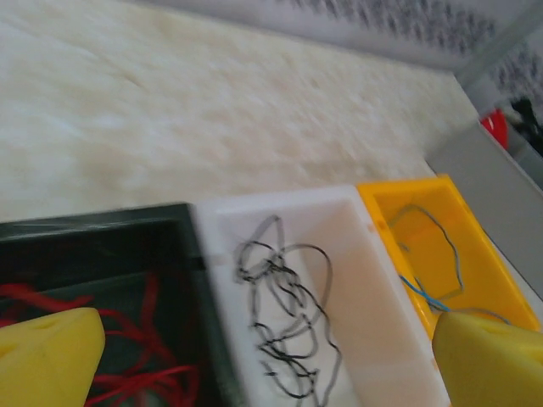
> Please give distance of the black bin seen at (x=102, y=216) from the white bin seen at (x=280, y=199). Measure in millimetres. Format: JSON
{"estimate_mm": 100}
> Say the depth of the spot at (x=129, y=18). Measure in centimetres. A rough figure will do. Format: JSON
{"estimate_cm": 34}
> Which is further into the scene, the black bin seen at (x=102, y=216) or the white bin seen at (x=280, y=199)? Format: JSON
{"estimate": "white bin"}
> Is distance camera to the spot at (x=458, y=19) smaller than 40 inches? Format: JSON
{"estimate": true}
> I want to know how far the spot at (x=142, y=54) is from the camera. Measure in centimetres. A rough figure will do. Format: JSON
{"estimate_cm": 32}
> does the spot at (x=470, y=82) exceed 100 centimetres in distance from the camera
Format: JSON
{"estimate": false}
